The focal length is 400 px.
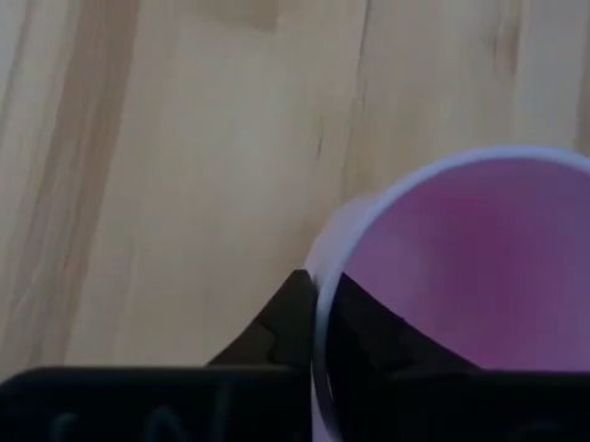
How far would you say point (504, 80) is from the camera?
226 mm

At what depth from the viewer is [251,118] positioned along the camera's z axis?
0.20 m

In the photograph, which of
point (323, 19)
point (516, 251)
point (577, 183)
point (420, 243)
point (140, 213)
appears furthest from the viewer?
point (323, 19)

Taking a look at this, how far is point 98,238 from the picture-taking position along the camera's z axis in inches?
6.93

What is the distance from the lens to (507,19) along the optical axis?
231mm

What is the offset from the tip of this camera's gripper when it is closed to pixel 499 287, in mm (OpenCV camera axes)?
(64, 3, 29)

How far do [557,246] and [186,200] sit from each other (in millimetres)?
145

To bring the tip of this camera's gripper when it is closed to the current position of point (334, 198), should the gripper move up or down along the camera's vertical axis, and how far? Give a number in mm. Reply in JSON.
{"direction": "up", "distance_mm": 31}

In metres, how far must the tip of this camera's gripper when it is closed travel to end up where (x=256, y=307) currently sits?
0.08

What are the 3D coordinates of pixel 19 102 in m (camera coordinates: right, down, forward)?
(-0.125, -0.054, 0.175)

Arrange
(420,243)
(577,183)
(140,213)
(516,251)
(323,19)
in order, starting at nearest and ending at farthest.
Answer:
(577,183), (516,251), (420,243), (140,213), (323,19)

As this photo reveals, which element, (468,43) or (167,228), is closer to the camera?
(167,228)

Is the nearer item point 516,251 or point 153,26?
point 516,251

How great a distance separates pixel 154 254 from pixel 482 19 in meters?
0.22

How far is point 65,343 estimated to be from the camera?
16.9cm

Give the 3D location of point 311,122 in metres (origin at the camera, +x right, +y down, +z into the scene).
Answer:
(0.008, -0.050, 0.201)

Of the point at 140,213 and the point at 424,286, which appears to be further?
the point at 140,213

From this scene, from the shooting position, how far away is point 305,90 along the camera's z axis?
7.97 inches

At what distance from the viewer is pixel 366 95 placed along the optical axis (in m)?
0.21

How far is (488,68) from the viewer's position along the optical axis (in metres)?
0.23

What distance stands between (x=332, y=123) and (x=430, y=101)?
57 millimetres

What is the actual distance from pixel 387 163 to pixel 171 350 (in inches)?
5.47

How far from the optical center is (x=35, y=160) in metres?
0.17

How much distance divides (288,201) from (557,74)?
0.18m

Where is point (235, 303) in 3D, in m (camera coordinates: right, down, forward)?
(-0.028, 0.039, 0.185)

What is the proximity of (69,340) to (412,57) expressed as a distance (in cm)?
22.0

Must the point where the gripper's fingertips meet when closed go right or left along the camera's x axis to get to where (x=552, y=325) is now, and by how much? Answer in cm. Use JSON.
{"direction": "right", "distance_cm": 7.2}
